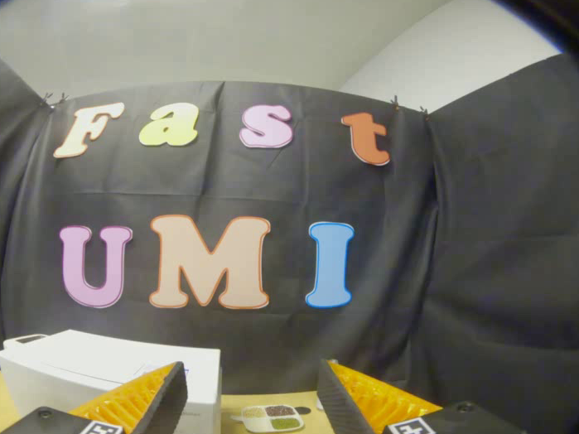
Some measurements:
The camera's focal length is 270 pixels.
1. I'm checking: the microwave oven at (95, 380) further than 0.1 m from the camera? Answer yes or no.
Yes
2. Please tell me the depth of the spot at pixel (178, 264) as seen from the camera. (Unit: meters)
0.754
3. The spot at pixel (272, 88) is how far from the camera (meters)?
1.029
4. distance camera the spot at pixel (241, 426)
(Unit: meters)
0.464
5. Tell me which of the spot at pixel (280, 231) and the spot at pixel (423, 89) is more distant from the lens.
spot at pixel (423, 89)
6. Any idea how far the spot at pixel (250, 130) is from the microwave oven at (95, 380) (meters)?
0.961
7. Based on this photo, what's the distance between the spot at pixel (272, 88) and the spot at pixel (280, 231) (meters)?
0.707
